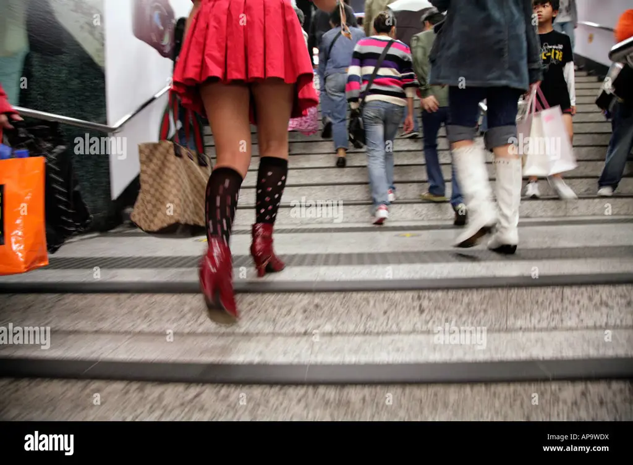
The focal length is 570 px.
Input: What's farther from the viewpoint: the black handbag at (358, 112) or the white knee-high boot at (475, 194)?
Output: the black handbag
Input: What's the depth of the black polka dot knee sock at (221, 202) in this frame? I need it in m.
Output: approximately 1.71m
Input: In this image, is the point at (616, 206) over 7.1m away from the camera?
Output: no
Input: I wonder if the point at (130, 30) is further away from the camera than the point at (98, 355).
Output: yes
Input: Quick one: depth of the point at (58, 222)? I need it in m.
Output: approximately 1.93m
Input: How far does the point at (616, 206) sit from the black handbag at (358, 112)? I need it in m.
Output: approximately 1.72m
